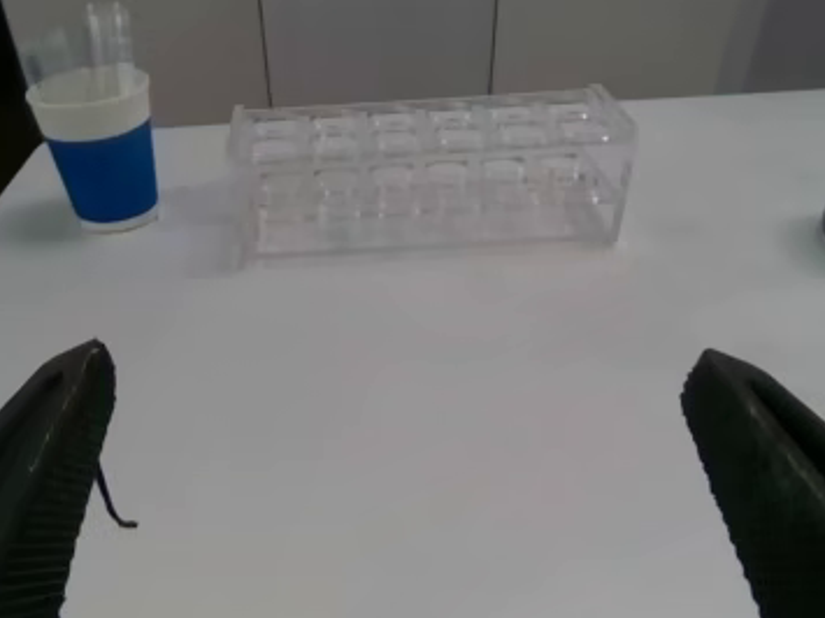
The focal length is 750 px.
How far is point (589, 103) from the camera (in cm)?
45.6
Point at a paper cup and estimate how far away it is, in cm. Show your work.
Location: (91, 101)
Edge pixels: (85, 68), (99, 230)
Apparent span = sqrt((99 - 85)**2 + (230 - 68)**2) = 163 px
Actual span ~ 10.4 cm
Depth = focal length * actual span / apparent span = 750 * 10.4 / 163 = 47.9 cm
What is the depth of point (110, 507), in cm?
32.7
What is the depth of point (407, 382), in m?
0.380
